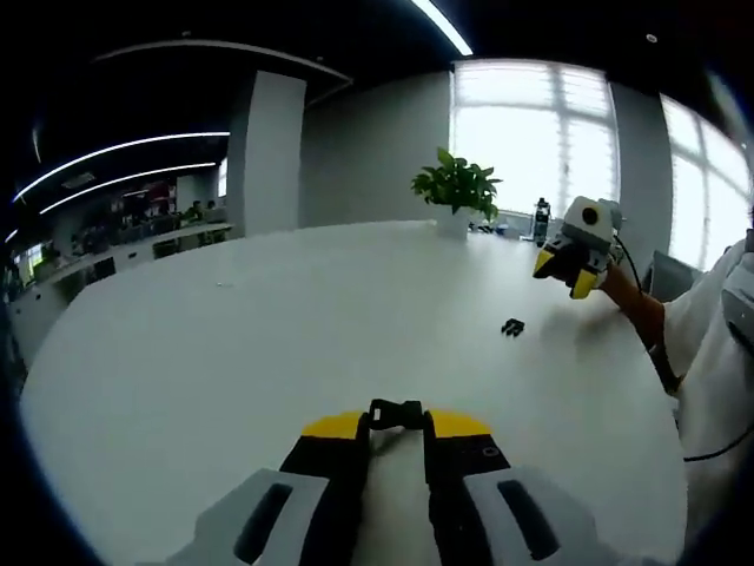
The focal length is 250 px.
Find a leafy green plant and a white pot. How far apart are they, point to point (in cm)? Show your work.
Leafy green plant: pixel (456, 183), depth: about 91.0 cm
White pot: pixel (451, 224), depth: about 94.9 cm
Gap in the image plane: about 17.1 cm
Depth gap = 94.9 - 91.0 = 3.9 cm
Total distance = sqrt(gap in the image plane^2 + depth gap^2) = sqrt(17.1^2 + 3.9^2) = 17.5 cm
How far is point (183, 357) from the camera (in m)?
0.169
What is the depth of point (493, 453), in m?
0.069
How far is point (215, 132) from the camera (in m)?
2.998
